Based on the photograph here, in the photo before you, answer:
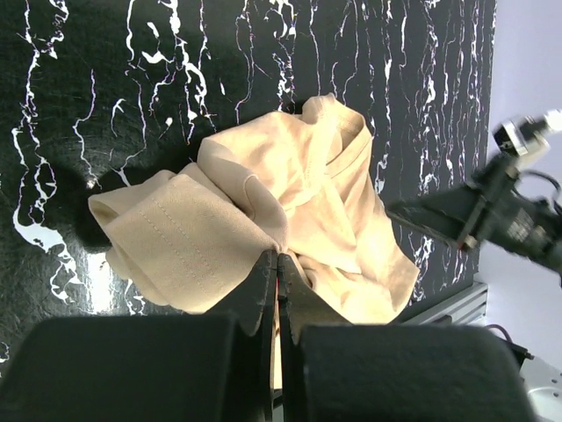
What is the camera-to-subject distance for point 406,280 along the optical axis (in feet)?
1.60

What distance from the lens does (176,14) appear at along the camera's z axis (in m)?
0.27

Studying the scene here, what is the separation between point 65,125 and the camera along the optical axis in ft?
0.74

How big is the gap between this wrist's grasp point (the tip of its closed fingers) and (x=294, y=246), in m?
0.19

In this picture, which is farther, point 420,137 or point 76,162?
point 420,137

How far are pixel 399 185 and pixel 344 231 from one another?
0.600ft

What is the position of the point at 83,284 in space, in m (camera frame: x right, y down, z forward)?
(-0.142, 0.050, 0.242)

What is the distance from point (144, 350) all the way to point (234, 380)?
0.043 ft

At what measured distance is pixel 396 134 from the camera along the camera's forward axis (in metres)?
0.49

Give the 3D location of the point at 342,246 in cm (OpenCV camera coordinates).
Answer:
(6.4, 3.4, 36.4)

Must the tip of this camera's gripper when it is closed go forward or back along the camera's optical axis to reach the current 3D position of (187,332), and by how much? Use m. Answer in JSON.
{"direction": "back", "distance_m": 0.116}

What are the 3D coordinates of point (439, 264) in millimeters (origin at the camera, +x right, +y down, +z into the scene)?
(287, 91, 621)

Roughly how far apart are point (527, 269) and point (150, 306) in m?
0.79

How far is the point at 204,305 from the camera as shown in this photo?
166mm

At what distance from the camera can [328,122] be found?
340 millimetres

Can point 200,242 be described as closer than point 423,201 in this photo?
Yes

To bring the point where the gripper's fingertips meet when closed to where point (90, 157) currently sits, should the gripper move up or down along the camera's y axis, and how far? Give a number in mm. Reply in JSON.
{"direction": "up", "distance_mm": 59}

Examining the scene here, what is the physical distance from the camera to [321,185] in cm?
35.6

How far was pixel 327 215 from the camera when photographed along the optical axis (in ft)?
1.18

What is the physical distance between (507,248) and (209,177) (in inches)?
12.35

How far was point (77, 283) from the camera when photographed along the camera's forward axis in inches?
9.45

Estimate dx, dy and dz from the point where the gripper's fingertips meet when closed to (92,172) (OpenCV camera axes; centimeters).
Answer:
(-13.2, -4.9, 9.0)

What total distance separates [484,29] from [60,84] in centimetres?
74.0

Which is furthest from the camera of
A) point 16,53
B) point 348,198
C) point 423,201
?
point 348,198

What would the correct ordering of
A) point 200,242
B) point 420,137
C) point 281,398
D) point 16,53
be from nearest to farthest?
point 281,398
point 200,242
point 16,53
point 420,137

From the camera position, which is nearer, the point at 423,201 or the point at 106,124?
the point at 106,124

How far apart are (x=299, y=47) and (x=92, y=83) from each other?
20.9 cm
